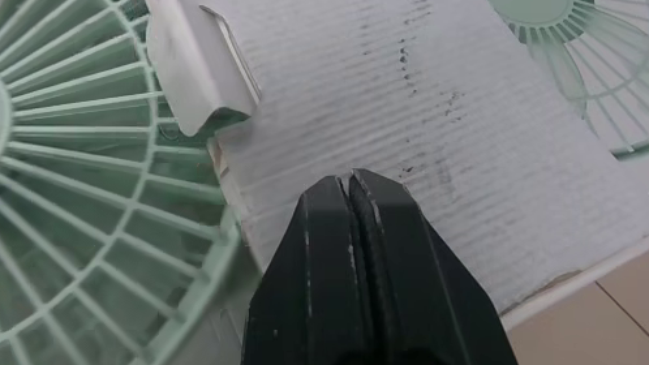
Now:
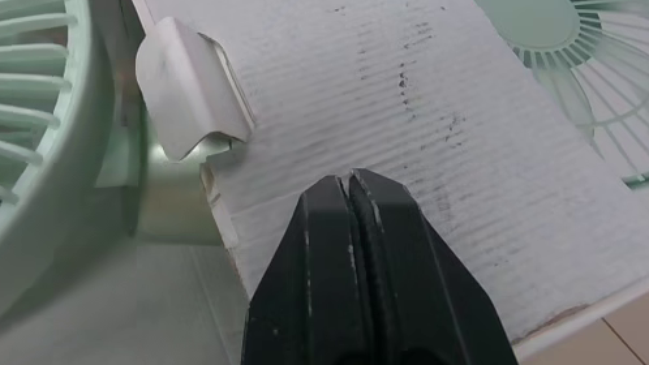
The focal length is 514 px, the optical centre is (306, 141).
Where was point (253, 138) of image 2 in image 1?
[259, 113]
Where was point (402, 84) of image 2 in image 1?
[402, 59]
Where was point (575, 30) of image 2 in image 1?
[568, 6]
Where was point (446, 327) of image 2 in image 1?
on the gripper
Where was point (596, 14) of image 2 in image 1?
out of view
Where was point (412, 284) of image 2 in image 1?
on the gripper
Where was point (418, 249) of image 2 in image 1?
on the gripper
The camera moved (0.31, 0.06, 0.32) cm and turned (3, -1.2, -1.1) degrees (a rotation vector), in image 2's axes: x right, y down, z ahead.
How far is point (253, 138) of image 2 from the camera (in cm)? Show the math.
In image 1: (259, 113)
Lens distortion: small
With the camera's turn undone = (259, 113) rotated by (-3, 1.2, 1.1) degrees = (270, 139)
Shift in x = 270 − 253 = 17 px
Pixels from centre = 270 − 306 = -36 px
Depth = (focal length × move right − pixels from centre × move ahead) ÷ shift = (514 × 0.31 − (-36) × 0.32) ÷ 17 = (159.34 − (-11.52)) ÷ 17 = 170.86 ÷ 17 = 10.1 cm
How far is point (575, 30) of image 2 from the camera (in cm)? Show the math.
In image 1: (568, 6)
Lens distortion: small
With the camera's turn undone = (568, 6) rotated by (-3, 1.2, 1.1) degrees = (581, 38)
Shift in y = 38 − 30 = 8 px, too small to triangulate
Depth by eye ≈ 14.2 cm
